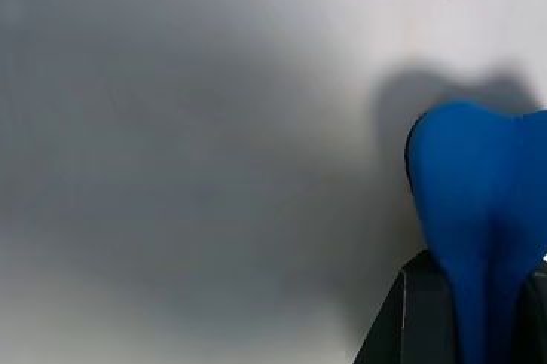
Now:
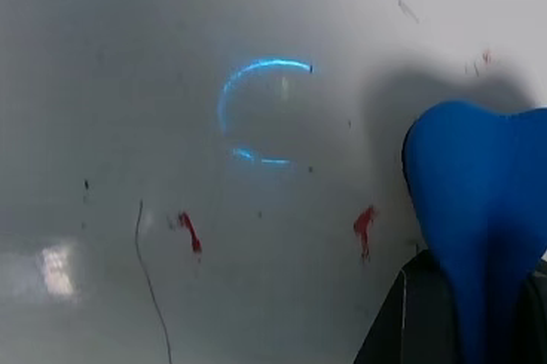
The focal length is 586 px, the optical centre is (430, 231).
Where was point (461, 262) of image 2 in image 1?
moved
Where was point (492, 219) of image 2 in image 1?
moved
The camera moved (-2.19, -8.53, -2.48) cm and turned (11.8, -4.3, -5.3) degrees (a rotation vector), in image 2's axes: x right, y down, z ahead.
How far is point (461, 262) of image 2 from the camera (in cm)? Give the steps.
In image 1: it moved, so can't triangulate
Depth by eye ≈ 11.1 cm
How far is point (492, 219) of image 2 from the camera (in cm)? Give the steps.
In image 1: it moved, so can't triangulate
Depth by eye ≈ 11.2 cm
